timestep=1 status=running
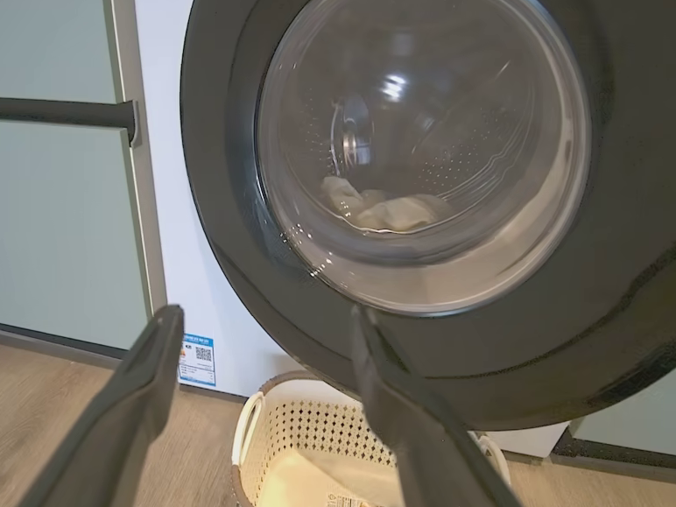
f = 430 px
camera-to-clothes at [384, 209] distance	518 millimeters
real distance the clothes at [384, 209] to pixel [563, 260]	187 millimeters
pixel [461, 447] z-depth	67 millimeters
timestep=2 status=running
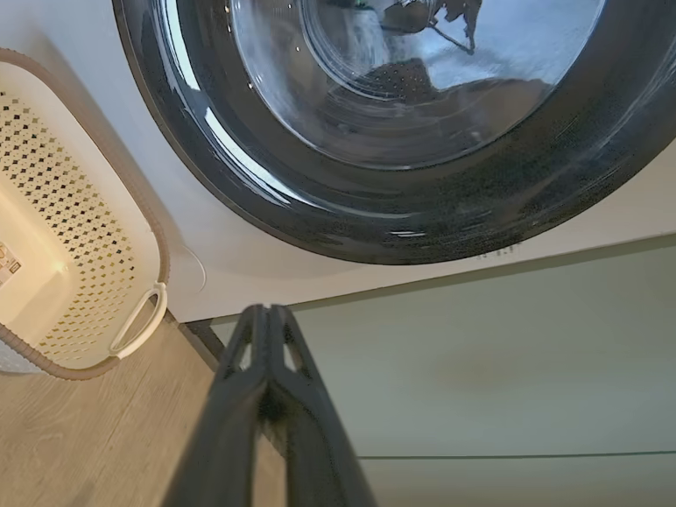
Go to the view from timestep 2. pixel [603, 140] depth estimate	382 millimeters
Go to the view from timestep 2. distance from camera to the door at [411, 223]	448 millimeters
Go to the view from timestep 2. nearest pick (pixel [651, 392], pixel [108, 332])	Pixel [108, 332]
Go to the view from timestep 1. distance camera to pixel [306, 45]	441 millimeters
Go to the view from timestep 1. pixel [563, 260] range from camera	462 millimeters
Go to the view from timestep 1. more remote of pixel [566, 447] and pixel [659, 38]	Pixel [566, 447]
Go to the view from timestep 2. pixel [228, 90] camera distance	408 millimeters
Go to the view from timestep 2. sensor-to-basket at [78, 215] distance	484 millimeters
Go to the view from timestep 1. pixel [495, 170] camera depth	474 millimeters
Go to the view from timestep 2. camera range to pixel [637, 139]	371 millimeters
